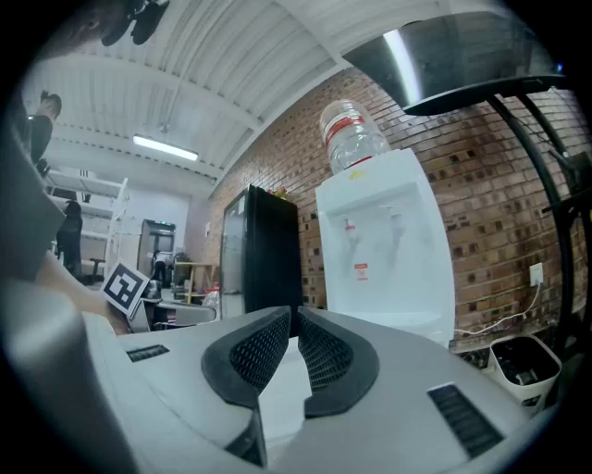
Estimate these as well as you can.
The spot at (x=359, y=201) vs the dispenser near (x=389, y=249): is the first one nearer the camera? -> no
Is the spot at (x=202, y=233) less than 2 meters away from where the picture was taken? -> no
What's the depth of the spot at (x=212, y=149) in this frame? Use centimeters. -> ~236.0 centimeters
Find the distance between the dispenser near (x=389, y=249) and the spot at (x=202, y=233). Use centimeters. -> ~375.7 centimeters
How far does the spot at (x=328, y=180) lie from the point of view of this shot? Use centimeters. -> ~41.5 centimeters
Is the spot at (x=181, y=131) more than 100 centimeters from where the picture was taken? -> yes
